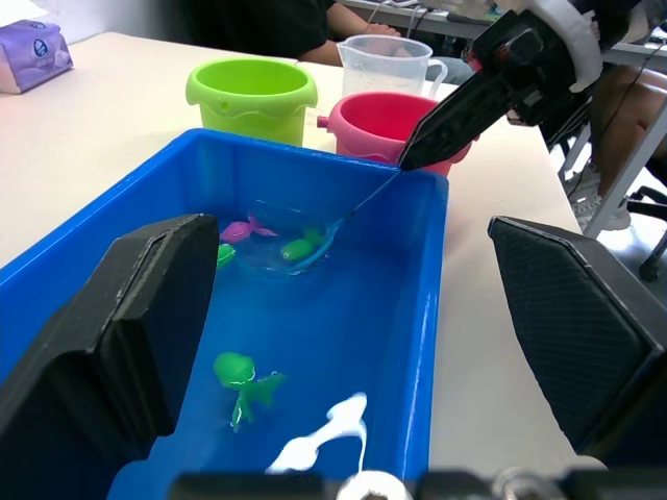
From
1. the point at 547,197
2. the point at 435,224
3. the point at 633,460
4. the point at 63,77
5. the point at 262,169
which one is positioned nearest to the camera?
the point at 633,460

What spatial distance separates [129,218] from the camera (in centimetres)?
25.1

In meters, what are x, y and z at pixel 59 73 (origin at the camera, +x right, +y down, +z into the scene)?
(-0.394, -0.256, 0.587)

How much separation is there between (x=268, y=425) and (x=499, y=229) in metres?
0.156

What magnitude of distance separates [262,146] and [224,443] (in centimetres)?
19.2

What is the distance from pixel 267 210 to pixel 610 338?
27.8 cm

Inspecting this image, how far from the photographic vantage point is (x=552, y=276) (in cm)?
7.5

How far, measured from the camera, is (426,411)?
0.496ft

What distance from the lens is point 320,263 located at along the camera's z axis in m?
0.300

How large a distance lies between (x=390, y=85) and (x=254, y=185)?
224 millimetres

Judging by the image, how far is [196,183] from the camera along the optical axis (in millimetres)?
310

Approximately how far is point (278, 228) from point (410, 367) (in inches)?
7.27

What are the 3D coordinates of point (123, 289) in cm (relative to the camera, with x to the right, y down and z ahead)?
(-3.1, 0.6, 6.1)

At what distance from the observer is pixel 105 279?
0.063m

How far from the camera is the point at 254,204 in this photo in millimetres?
320

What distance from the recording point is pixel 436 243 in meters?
0.220

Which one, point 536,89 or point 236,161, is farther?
point 236,161

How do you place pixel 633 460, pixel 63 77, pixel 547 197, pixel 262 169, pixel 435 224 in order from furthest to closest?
pixel 63 77, pixel 547 197, pixel 262 169, pixel 435 224, pixel 633 460

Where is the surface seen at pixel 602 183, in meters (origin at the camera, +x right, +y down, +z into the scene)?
(0.827, -0.202, 1.235)

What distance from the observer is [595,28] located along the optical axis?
0.690ft

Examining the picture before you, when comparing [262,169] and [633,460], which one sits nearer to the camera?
[633,460]

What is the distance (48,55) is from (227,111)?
42.2 cm

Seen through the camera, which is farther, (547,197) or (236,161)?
(547,197)
